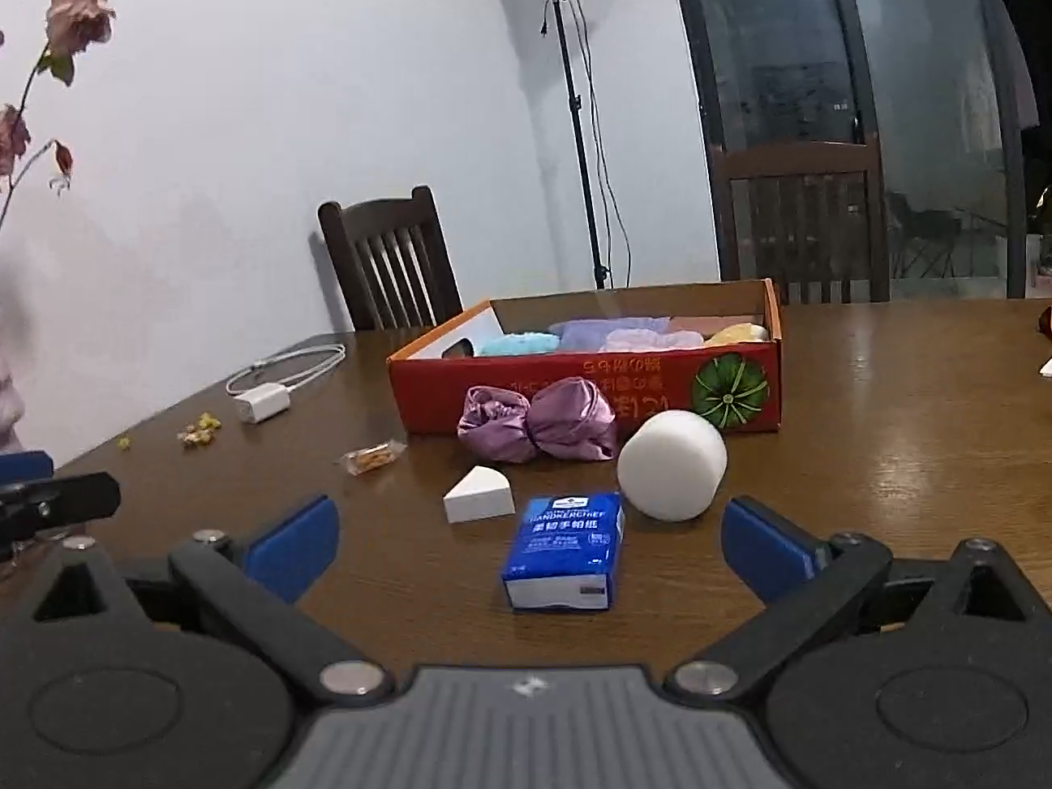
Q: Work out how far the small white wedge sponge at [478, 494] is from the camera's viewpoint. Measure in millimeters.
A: 378 mm
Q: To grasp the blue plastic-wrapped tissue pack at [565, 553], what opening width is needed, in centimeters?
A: 5.6 cm
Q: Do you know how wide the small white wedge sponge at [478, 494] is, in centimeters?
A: 4.4 cm
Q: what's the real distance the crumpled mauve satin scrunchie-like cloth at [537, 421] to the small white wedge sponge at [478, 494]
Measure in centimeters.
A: 7.8 cm
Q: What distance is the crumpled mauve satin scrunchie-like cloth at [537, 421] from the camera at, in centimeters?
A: 43.3 cm
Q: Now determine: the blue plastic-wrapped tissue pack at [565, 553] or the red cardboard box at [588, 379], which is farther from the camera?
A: the red cardboard box
